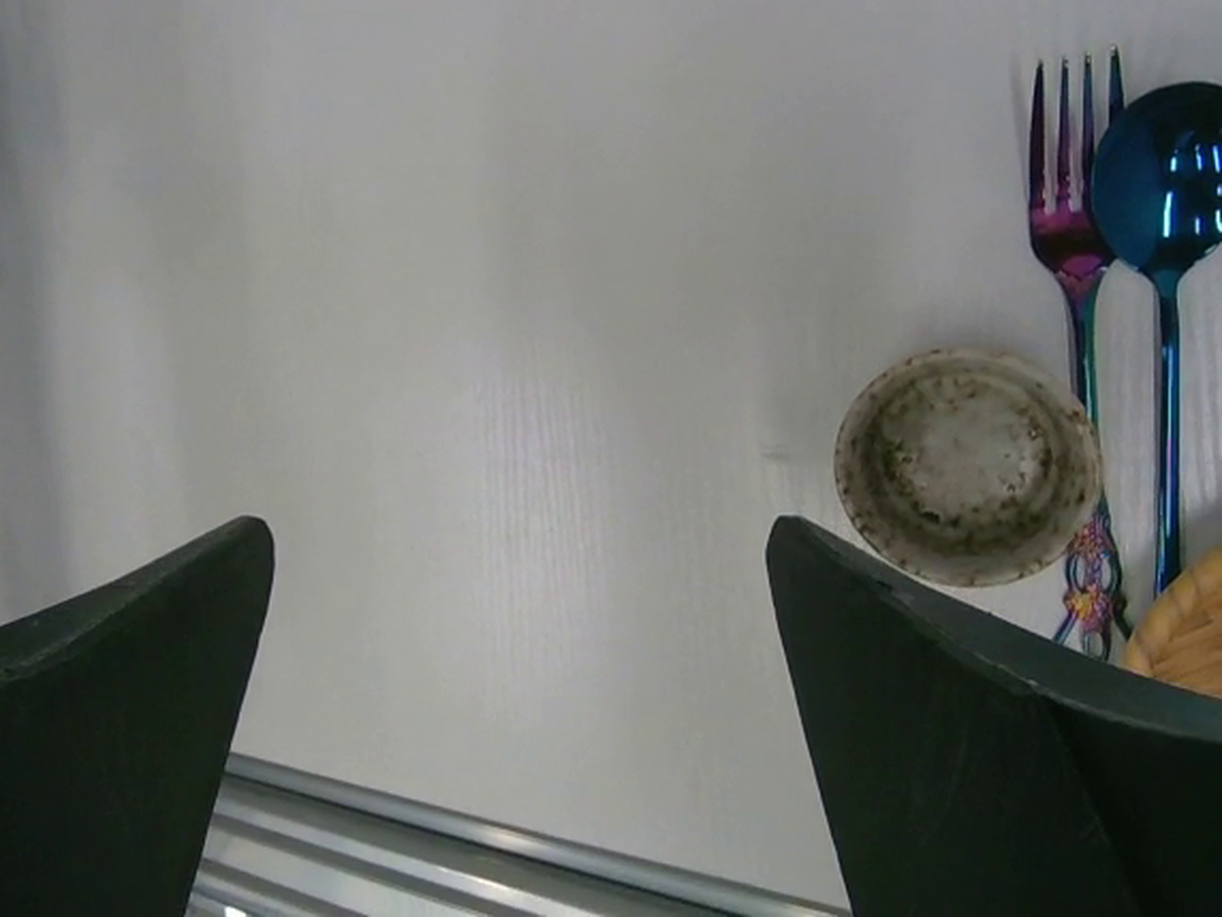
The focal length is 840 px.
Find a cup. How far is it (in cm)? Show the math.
Pixel: (966, 469)
Edges: (967, 349), (967, 586)
Apparent size = 586 - 349 = 237 px
Physical size ≈ 7.1 cm
Depth = focal length · physical size / apparent size = 840 · 7.1 / 237 = 25.2 cm
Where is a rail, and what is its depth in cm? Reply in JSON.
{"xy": [496, 853], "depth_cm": 38.6}
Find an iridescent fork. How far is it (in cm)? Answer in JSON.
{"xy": [1077, 255], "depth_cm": 26.0}
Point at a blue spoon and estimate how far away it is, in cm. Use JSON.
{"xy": [1163, 189], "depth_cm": 23.7}
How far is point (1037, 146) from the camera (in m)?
0.263
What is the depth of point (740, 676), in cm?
32.3
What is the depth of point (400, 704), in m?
0.407
